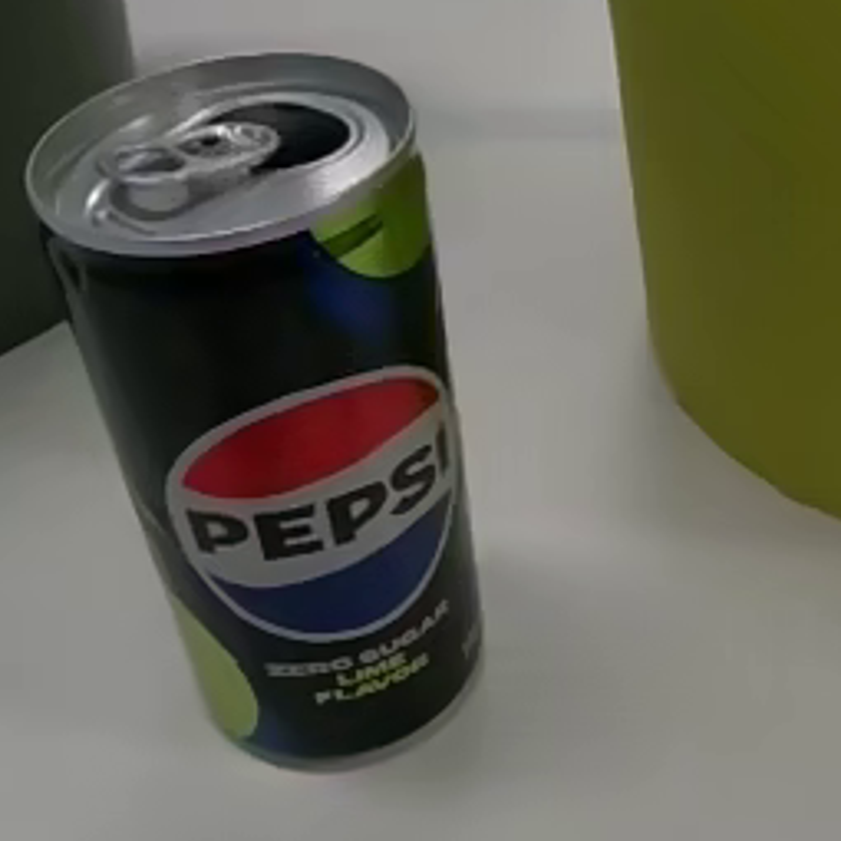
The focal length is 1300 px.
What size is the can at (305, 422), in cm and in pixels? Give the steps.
Actual size ≈ 11.1 cm
Opposite edges: (192, 65), (405, 738)
Size in the image = sqrt((405 - 192)^2 + (738 - 65)^2) = 706 px
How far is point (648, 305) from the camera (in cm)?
28.3
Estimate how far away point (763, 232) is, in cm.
21.8
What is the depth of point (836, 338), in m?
0.219
